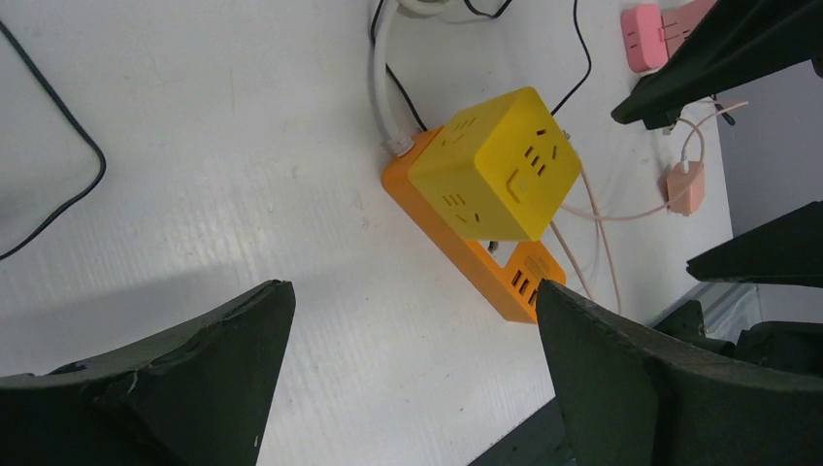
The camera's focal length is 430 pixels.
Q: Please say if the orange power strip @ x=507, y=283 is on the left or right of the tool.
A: The answer is right.
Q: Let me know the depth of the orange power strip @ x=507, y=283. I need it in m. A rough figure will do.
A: Estimated at 0.28 meters.
